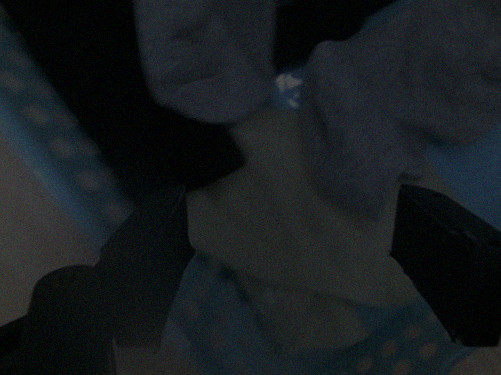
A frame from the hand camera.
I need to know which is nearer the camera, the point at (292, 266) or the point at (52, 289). The point at (52, 289)
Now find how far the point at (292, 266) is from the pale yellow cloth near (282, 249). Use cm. Roughly 1.1 centimeters
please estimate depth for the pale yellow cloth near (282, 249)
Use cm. Roughly 18.1 centimeters
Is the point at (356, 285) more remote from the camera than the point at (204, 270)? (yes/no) Yes
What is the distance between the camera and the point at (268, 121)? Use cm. Roughly 17.8 centimeters
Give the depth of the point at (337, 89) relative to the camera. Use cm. Roughly 17.2 centimeters
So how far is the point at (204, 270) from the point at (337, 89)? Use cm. Roughly 11.1 centimeters
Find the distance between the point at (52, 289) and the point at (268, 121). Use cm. Roughly 13.5 centimeters
